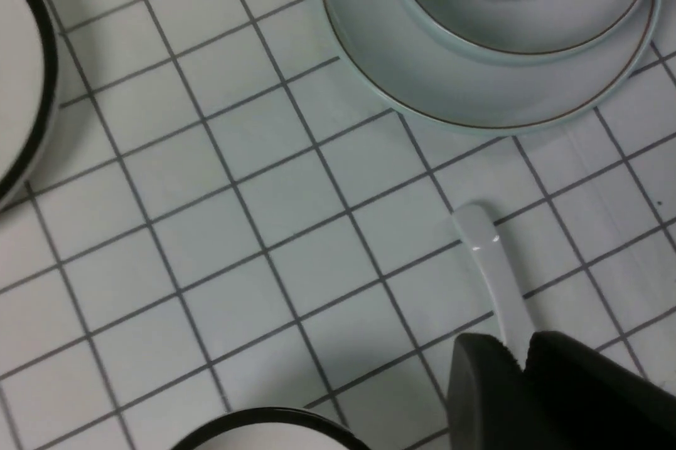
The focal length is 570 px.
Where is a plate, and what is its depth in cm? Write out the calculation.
Pixel: (481, 98)
Edges: (353, 67), (634, 67)
Span in pixels = 634 - 353 = 281 px
Real span ~ 14.2 cm
Depth = focal length * real span / span in pixels = 570 * 14.2 / 281 = 28.8 cm
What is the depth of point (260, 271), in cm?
28.8
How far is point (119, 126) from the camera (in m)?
0.300
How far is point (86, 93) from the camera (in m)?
0.303
